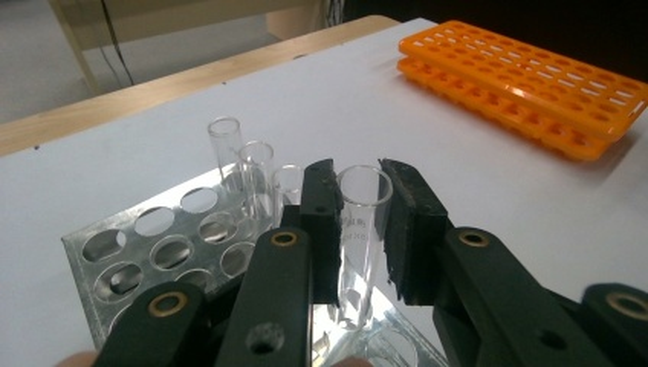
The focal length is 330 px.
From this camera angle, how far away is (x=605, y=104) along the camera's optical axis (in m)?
0.308

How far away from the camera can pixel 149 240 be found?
0.504ft

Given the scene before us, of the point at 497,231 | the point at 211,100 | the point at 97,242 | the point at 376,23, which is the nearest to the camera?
the point at 97,242

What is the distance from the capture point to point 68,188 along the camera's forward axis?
0.894 ft

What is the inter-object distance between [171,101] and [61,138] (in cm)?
11.1

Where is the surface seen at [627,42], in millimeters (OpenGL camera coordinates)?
(724, 333, -781)

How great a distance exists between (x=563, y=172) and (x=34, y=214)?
45.4cm

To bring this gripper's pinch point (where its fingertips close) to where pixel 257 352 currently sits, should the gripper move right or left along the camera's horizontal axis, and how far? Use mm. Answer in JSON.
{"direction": "left", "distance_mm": 20}

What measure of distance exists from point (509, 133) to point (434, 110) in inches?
3.22

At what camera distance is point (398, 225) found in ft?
0.280

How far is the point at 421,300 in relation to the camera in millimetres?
85

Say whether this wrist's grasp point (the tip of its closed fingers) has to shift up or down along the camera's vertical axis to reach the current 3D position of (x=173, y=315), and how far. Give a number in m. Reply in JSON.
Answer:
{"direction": "down", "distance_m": 0.016}

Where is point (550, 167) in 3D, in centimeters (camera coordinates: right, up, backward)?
(21.9, 1.5, -31.4)

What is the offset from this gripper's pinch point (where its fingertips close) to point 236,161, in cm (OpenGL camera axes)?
(-5.4, 1.7, -5.4)

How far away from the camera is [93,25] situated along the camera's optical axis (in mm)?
1196

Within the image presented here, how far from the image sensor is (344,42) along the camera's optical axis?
55.1 centimetres

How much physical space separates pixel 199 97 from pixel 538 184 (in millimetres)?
362

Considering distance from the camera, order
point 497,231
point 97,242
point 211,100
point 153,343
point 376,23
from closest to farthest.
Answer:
1. point 153,343
2. point 97,242
3. point 497,231
4. point 211,100
5. point 376,23

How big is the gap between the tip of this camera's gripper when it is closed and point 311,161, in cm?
19.8

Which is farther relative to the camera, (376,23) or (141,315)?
(376,23)

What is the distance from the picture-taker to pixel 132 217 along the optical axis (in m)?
0.164

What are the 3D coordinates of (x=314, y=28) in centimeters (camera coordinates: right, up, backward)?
(-4.2, 81.5, -174.1)

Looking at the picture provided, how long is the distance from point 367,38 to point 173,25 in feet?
3.820

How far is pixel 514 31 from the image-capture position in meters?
0.978

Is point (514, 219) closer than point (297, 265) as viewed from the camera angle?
No

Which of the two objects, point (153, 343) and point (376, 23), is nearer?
point (153, 343)

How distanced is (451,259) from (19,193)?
338 millimetres
